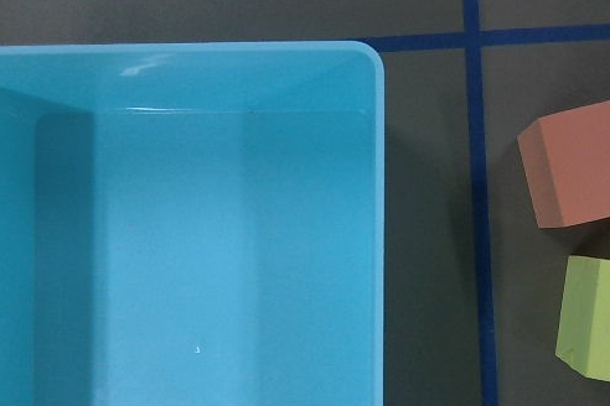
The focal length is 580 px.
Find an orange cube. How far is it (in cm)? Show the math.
Location: (595, 159)
Endpoints: (583, 106), (609, 216)
Size in pixels = sqrt((609 - 583)^2 + (216 - 106)^2) = 113 px
Actual size ≈ 6.0 cm
Distance = focal length * actual size / size in pixels = 580 * 6.0 / 113 = 30.8 cm
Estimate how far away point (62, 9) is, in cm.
37.5
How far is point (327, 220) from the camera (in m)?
0.37
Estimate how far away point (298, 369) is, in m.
0.37
